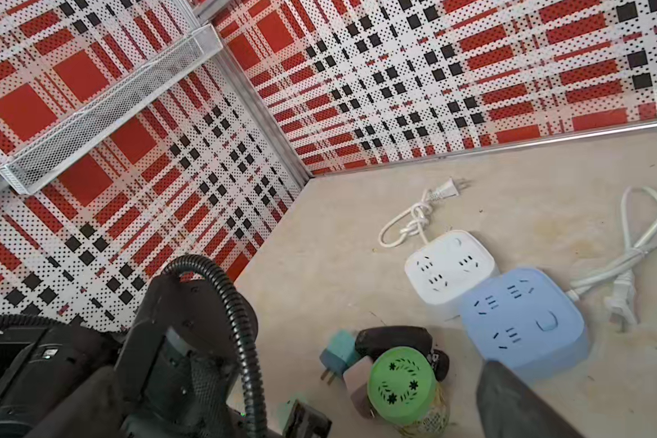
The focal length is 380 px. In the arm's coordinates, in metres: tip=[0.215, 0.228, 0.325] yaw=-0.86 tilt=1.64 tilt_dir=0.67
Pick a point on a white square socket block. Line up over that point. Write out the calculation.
White square socket block: pixel (451, 264)
Going straight down, the gripper lands: below the picture
Error right in the picture: about 0.065 m
Error up in the picture: about 0.327 m
Picture right, in the arm's axes = (cos(yaw), sin(yaw)) = (cos(-0.86), sin(-0.86)) = (0.652, -0.758)
Picture up, in the arm's axes = (-sin(yaw), cos(yaw)) = (0.758, 0.652)
Move = error right * picture right + error up * picture up = 0.065 * (0.652, -0.758) + 0.327 * (0.758, 0.652) = (0.290, 0.164) m
New position = tip + move = (0.215, 0.228) + (0.290, 0.164) = (0.505, 0.392) m
Distance to move = sqrt(0.290^2 + 0.164^2) = 0.333 m
Lined up before moving (within 0.02 m)? 0.333 >= 0.02, so no
